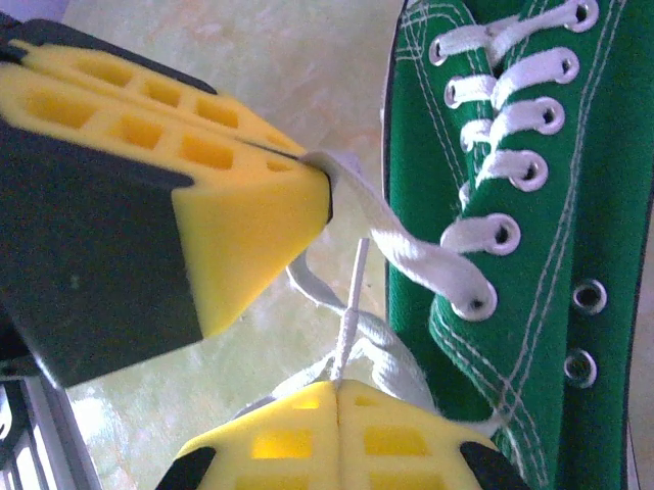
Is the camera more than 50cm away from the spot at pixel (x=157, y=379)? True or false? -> false
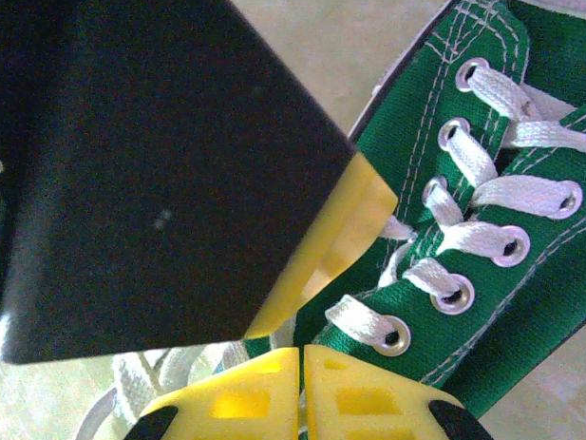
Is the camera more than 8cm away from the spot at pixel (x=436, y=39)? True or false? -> true
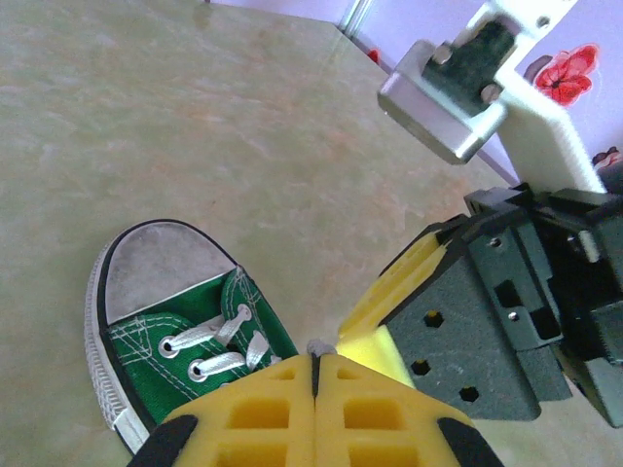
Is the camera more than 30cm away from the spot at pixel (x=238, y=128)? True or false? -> true
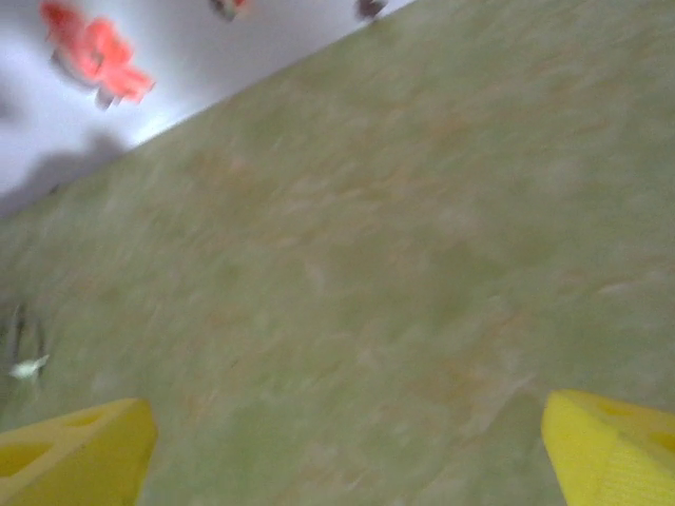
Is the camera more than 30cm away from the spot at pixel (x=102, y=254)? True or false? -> true
